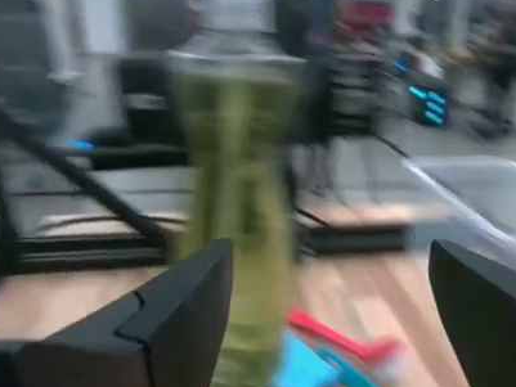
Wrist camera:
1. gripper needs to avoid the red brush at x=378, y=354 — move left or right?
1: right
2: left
2
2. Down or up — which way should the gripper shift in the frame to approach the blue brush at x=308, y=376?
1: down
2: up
1
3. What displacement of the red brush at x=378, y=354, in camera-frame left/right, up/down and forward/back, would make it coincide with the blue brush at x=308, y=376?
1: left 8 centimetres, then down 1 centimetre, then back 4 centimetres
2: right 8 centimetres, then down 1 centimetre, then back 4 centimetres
1
